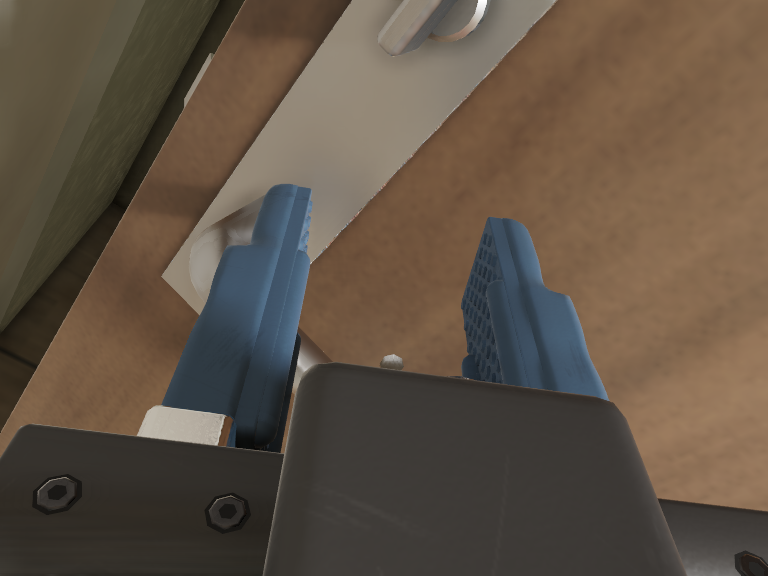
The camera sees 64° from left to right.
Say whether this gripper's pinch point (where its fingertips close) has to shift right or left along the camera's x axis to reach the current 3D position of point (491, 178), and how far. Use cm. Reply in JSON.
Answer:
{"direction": "right", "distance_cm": 3.5}

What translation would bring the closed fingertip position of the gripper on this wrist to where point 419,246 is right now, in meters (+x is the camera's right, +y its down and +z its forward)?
(0.012, -0.006, 0.079)

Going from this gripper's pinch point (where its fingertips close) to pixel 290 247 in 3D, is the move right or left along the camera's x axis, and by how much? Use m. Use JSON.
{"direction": "left", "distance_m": 0.021}

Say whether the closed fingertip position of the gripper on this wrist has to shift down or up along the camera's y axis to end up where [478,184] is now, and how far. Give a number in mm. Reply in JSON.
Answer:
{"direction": "up", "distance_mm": 26}

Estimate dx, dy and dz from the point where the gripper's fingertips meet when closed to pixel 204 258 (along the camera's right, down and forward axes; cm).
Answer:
(-6.3, 0.0, 5.2)

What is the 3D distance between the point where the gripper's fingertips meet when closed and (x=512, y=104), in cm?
7.6

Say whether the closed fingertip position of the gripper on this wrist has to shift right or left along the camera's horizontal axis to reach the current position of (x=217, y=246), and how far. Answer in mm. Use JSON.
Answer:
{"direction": "left", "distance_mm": 60}

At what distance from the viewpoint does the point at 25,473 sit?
0.066 meters

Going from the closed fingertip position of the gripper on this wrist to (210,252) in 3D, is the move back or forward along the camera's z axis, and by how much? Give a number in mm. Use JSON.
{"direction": "forward", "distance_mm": 52}

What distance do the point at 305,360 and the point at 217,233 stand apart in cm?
5.5

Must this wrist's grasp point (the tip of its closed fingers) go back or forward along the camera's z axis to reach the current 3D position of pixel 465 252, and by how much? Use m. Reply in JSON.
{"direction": "forward", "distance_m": 0.072}

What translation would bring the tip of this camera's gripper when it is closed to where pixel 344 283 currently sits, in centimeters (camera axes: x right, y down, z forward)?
(-1.9, 0.8, 10.2)

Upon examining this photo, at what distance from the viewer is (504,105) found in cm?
20.0

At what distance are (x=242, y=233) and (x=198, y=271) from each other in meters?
0.023

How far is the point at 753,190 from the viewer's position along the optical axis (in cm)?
18.2

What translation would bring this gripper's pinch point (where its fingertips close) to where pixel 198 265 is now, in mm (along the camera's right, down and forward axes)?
(-65, 3, 52)

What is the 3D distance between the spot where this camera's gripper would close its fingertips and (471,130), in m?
0.072

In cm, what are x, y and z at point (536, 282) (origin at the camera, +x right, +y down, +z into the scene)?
(3.2, -0.1, 13.0)

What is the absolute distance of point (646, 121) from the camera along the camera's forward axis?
185 millimetres
